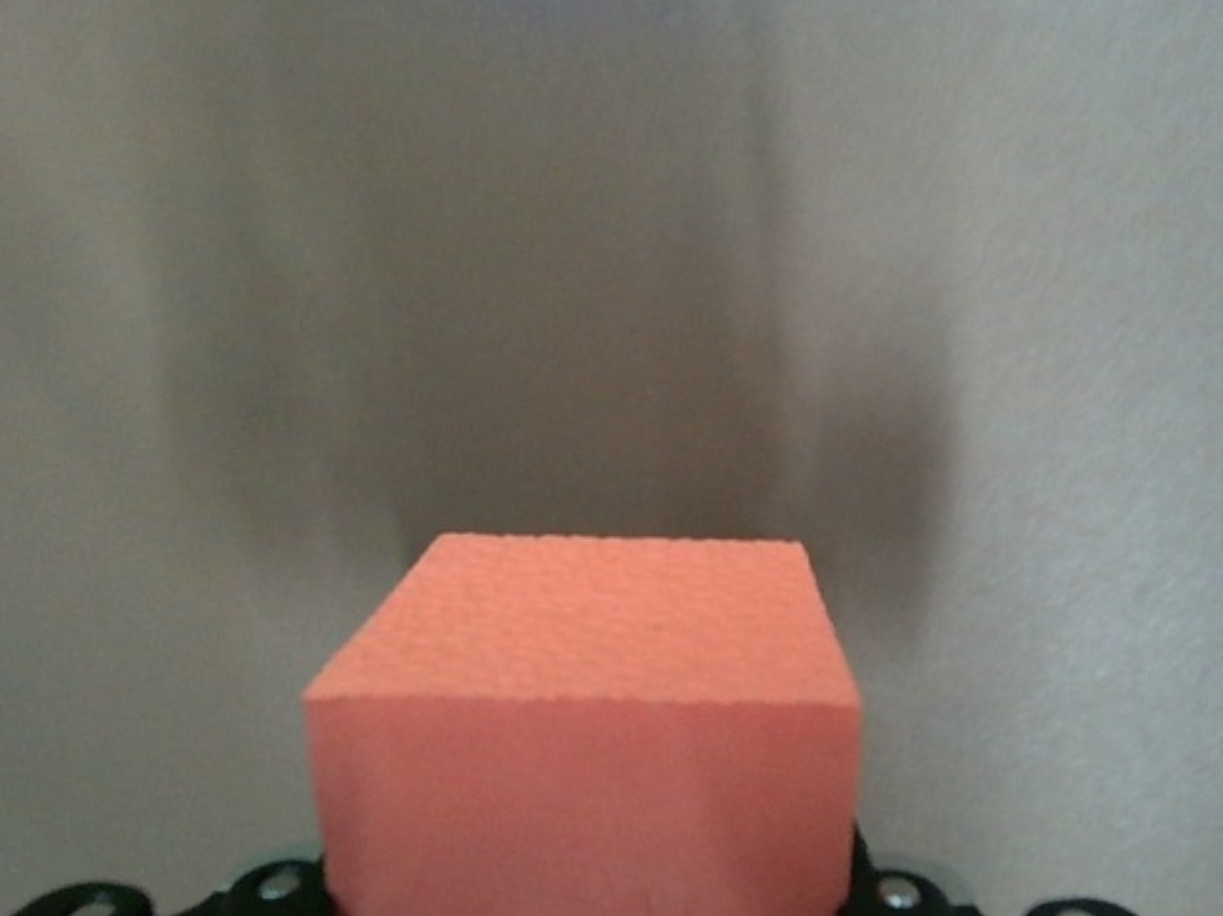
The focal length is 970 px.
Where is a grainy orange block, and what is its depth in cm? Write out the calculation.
Pixel: (582, 742)
Endpoints: (315, 793), (854, 793)
Span in the image = 854 - 315 = 539 px
Actual span ~ 5.8 cm
Depth = focal length * actual span / span in the image = 970 * 5.8 / 539 = 10.4 cm
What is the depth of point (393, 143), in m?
0.174
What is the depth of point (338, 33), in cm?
17.1
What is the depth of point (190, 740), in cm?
21.2
